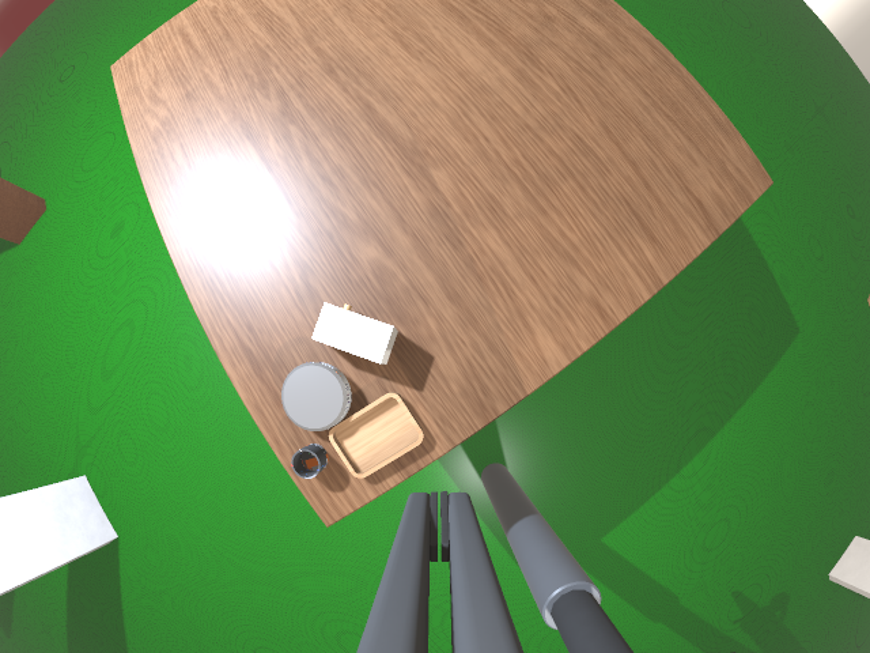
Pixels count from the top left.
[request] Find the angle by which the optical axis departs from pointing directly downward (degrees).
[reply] 6
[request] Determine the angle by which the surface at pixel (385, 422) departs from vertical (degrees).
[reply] 90
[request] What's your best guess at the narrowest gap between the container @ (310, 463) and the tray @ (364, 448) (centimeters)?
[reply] 1.8
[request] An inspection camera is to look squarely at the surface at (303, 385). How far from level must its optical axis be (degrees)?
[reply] 90
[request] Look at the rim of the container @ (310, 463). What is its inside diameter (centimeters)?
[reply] 3.3
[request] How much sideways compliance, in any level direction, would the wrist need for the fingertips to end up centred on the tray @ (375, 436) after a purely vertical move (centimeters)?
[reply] 8.6
